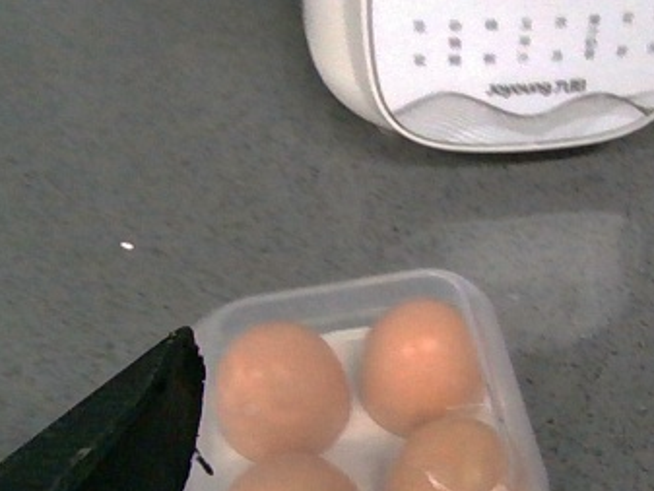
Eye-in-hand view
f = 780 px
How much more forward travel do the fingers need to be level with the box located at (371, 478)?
The box located at (371, 478): 7.2 cm.
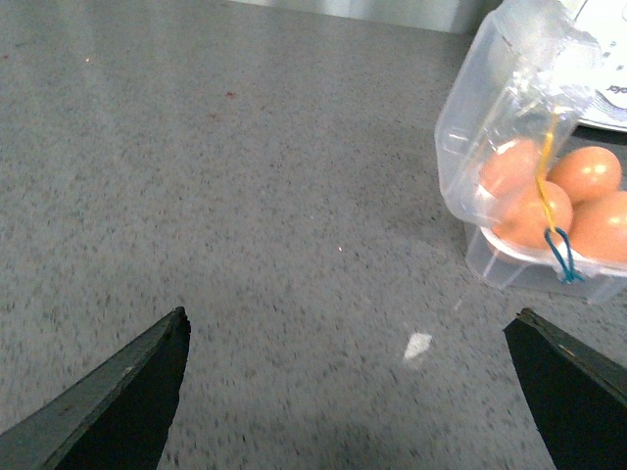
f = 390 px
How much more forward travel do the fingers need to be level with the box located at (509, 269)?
The box located at (509, 269): 11.0 cm.
